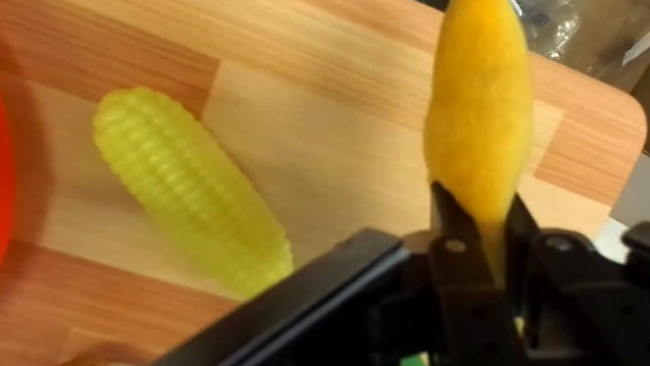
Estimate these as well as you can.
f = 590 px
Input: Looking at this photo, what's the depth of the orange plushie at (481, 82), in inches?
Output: 5.8 in
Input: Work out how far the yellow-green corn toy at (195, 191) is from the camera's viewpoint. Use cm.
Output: 20.7 cm
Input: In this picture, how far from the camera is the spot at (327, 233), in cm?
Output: 24.7 cm
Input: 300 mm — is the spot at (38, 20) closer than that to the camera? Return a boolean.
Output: true
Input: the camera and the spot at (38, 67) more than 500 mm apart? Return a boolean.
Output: false
